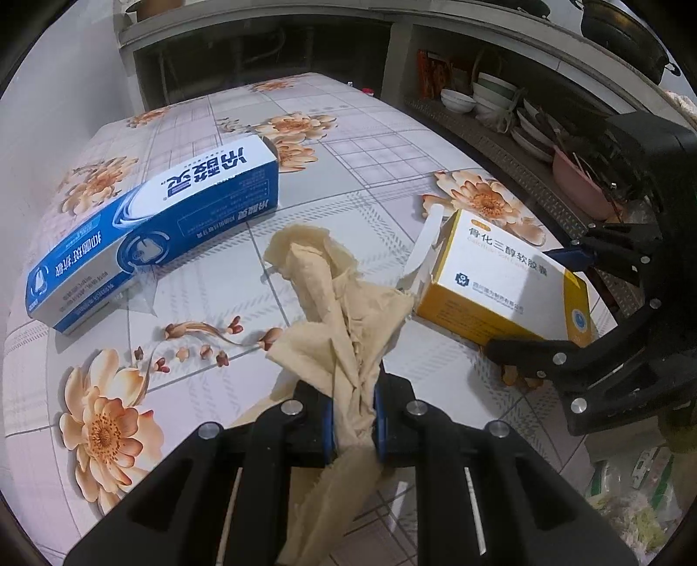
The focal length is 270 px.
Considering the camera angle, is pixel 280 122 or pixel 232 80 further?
pixel 232 80

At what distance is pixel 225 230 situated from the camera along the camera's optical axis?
170mm

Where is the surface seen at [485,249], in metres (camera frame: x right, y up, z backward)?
(0.079, 0.024, -0.139)

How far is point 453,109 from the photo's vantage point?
2.283 ft

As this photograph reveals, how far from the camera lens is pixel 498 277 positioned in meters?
0.130

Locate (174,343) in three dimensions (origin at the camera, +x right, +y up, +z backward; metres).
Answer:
(-0.096, -0.028, -0.122)

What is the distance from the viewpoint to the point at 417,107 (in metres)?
0.797

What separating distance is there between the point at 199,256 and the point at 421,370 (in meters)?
0.152

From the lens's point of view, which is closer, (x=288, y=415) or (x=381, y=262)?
(x=288, y=415)

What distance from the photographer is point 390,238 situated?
0.584 feet

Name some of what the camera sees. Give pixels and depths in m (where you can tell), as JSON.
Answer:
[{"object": "desk", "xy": [392, 157], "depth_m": 0.243}, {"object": "crumpled beige paper tissue", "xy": [335, 300]}]

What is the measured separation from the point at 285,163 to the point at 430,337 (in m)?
0.196

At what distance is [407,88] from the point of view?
78.1 centimetres

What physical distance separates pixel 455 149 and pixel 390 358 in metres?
0.272

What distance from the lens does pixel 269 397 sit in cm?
11.3

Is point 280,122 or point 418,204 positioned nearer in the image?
point 418,204

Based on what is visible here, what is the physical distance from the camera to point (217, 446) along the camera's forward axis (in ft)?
0.182

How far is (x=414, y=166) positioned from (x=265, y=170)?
152 millimetres
